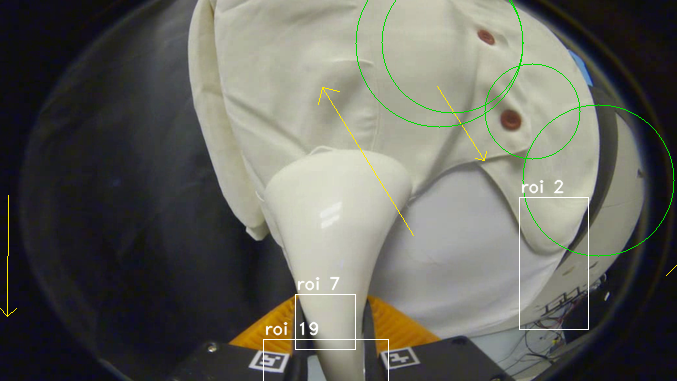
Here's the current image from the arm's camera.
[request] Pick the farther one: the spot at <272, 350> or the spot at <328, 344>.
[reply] the spot at <328, 344>
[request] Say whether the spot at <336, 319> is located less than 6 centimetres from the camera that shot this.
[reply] no
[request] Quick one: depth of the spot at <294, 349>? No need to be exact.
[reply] 7 centimetres
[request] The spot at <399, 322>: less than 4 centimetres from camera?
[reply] no
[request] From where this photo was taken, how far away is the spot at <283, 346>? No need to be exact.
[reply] 7 centimetres
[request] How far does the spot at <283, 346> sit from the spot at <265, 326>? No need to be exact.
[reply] 2 centimetres
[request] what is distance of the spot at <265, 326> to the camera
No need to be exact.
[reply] 8 centimetres
